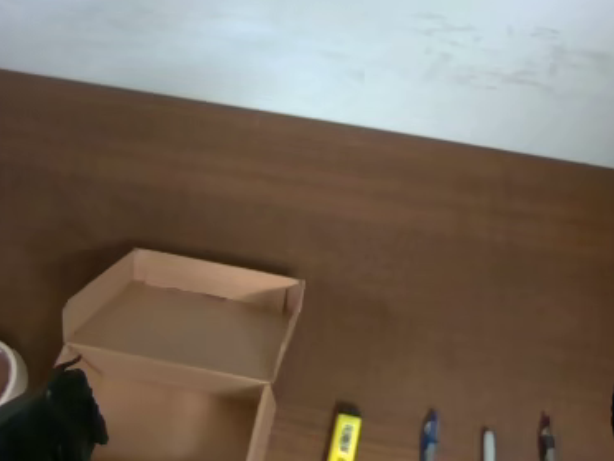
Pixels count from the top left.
How far from the camera would you say pixel (x=9, y=33) is? About 74.5 cm.
For pixel (x=198, y=430) and pixel (x=94, y=171), whose distance to the camera is larger? Looks like pixel (x=94, y=171).
How long would a straight line from pixel (x=484, y=346) to pixel (x=469, y=223) be? approx 16.1 cm
